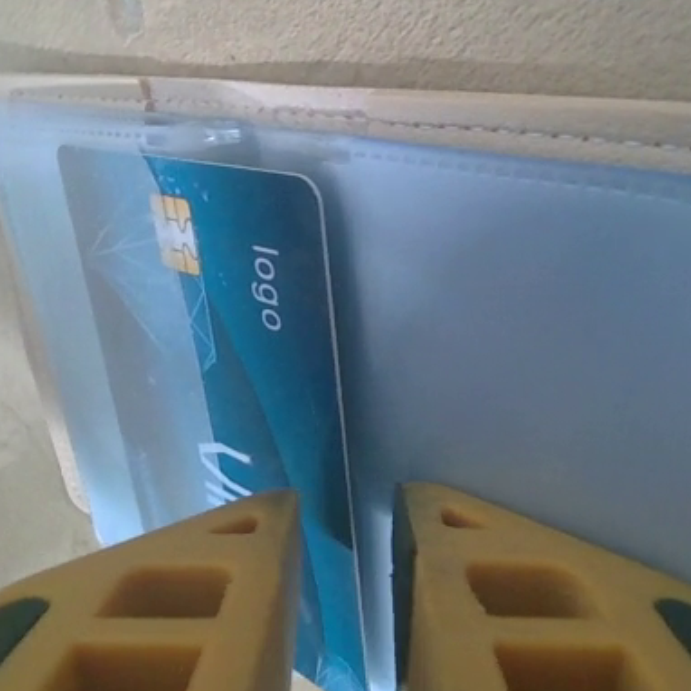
**Should a rope on the blue credit card near column 203, row 255 be pulled rightwards to centre it in the frame?**
yes

**Which half of the frame is the better place to drop a tool that must not touch the blue credit card near column 203, row 255, left or right?**
right

